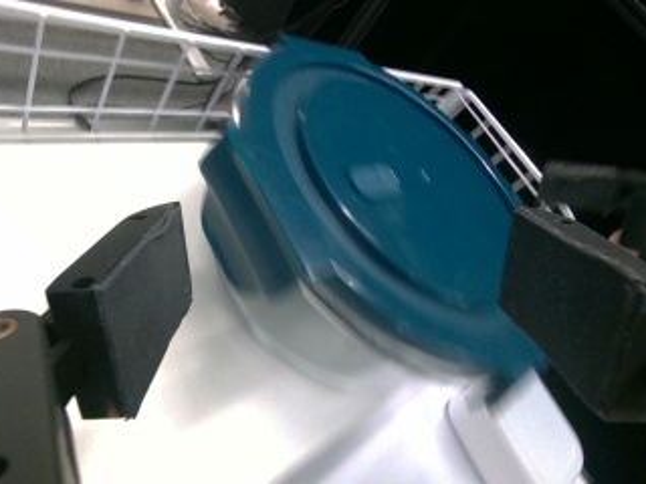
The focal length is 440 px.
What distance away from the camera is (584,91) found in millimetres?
1053

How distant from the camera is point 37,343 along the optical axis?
6.6cm

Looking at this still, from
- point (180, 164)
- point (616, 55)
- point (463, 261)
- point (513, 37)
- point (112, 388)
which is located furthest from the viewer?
point (513, 37)

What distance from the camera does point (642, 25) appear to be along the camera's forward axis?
947 mm

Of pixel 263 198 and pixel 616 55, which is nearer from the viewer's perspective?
pixel 263 198

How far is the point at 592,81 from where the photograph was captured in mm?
1037

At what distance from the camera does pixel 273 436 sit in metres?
0.15

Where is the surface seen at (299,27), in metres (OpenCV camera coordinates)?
(-0.087, -0.801, 1.619)

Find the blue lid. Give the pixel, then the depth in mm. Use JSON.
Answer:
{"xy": [374, 212], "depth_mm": 137}

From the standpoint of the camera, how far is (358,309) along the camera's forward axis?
0.12 metres

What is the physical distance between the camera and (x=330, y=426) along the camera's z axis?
166mm

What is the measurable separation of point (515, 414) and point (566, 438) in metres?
0.08

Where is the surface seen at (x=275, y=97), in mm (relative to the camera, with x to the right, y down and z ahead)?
(-16, -49, 147)

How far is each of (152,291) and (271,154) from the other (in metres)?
0.06

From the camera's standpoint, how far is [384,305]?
117 millimetres

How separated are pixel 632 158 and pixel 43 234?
121.2 centimetres

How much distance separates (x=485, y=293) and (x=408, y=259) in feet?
0.12

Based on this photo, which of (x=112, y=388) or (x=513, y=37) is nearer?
(x=112, y=388)
